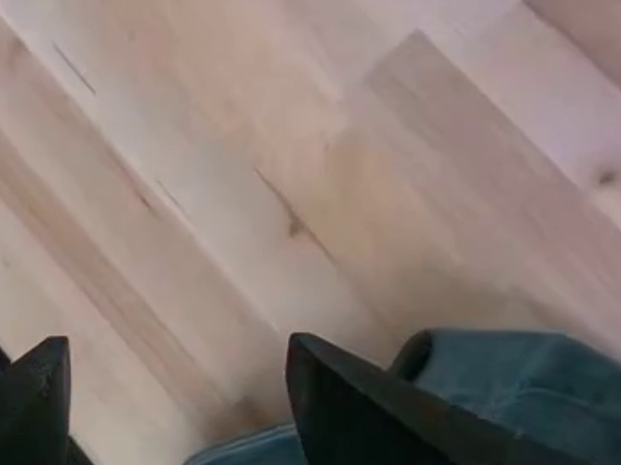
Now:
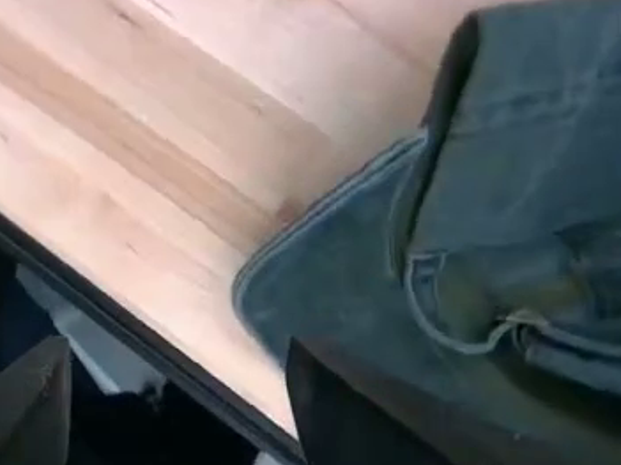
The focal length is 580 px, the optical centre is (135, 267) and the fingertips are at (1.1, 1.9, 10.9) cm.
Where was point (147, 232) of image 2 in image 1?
[115, 383]
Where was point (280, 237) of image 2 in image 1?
[235, 440]
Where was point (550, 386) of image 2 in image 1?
out of view
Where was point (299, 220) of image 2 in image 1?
[256, 432]
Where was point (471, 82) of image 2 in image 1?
[423, 374]
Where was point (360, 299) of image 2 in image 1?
out of view
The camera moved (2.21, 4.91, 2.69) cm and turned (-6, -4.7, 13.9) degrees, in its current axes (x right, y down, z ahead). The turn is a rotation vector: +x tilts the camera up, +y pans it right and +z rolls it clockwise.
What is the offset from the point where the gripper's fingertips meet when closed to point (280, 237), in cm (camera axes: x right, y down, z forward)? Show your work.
In image 1: (235, 440)
Lens distortion: small
Without the rotation = (235, 440) rotated by (6, 4.7, -13.9) degrees = (313, 345)
Shift in y = 345 - 237 = 108 px
Pixels from centre = 345 - 267 = 78 px
Depth = (focal length * move down - pixels from centre * move ahead) / shift = (580 * 4.91 - 78 * 2.69) / 108 = (2847.8 - 209.82) / 108 = 2637.98 / 108 = 24.4 cm
Right of the camera = (x - centre x) * depth / focal length = (280 - 135) * 24.4 / 580 = 6.1 cm
Down from the camera = (y - centre y) * depth / focal length = (237 - 267) * 24.4 / 580 = -1.3 cm
Offset = (right, down, depth) - fingertips = (6.1, -1.3, 24.4) - (1.1, 1.9, 10.9) = (5.0, -3.2, 13.5) cm
If I closed now, would that point be between the fingertips? no
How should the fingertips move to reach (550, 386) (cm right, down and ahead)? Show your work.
In image 1: out of view, so can't triangulate
Depth ≈ 24.1 cm
Right of the camera ≈ 17.5 cm
Down from the camera ≈ 5.0 cm
Offset = (right, down, depth) - fingertips = (17.5, 5.0, 24.1) - (1.1, 1.9, 10.9) = (16.4, 3.1, 13.2) cm
If I closed now, would that point be between the fingertips? no
